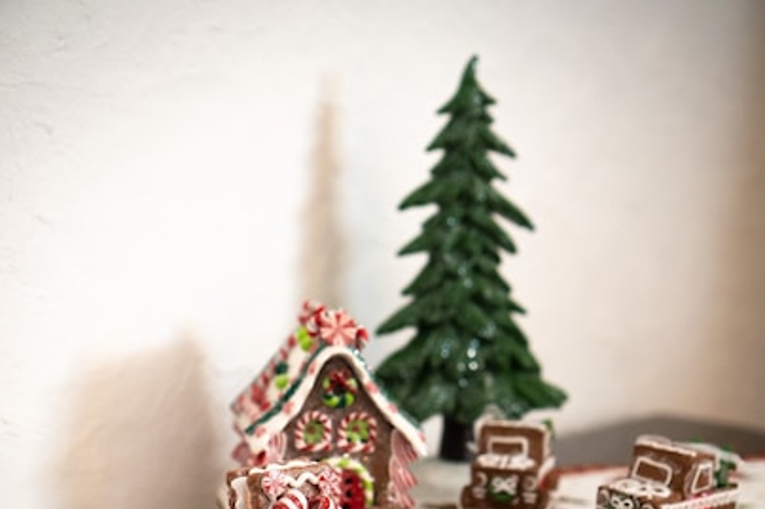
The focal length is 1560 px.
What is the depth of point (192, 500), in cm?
99.0
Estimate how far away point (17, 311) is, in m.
0.877
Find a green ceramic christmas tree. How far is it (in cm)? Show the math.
Pixel: (462, 288)
Edge pixels: (462, 458), (474, 57)
Apparent size = sqrt((474 - 462)^2 + (458 - 57)^2) = 401 px
Physical size: about 26.5 cm
Depth = focal length * physical size / apparent size = 1560 * 26.5 / 401 = 103.1 cm
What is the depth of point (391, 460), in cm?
91.1
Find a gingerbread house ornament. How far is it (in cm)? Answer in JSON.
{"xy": [336, 428], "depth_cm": 90.2}
